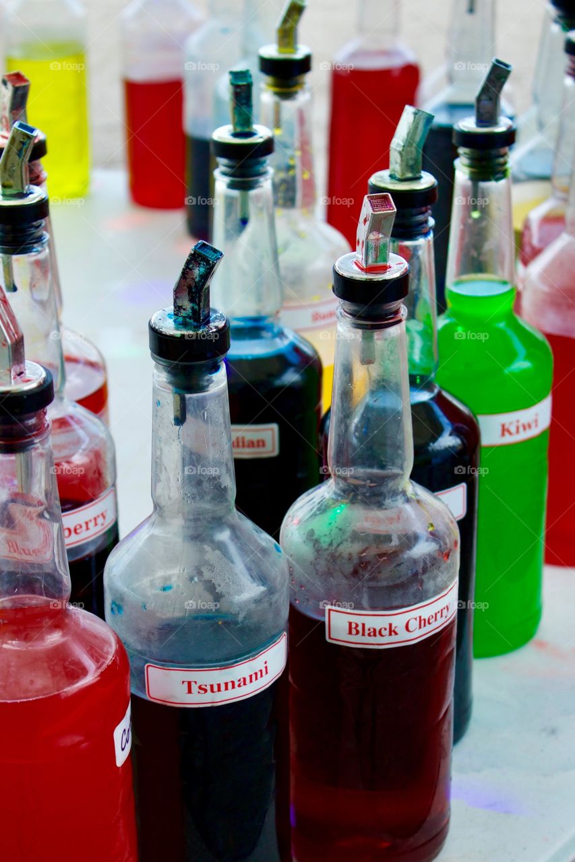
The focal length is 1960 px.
Estimate the black bottle cap at (x=191, y=314)'s real width, not how big it looks in the image. Give it in m. Leave out the unit. -> 0.034
Need the closer of the blue-tinted bottle at (x=257, y=326) and the black bottle cap at (x=191, y=314) to the camera. -> black bottle cap
Length of the clear glass bottle at (x=497, y=379) (longest side), in m? Leave out the unit. -> 0.350
Estimate depth: the clear glass bottle at (x=497, y=379). Give it in m. Leave out the unit. -> 1.172
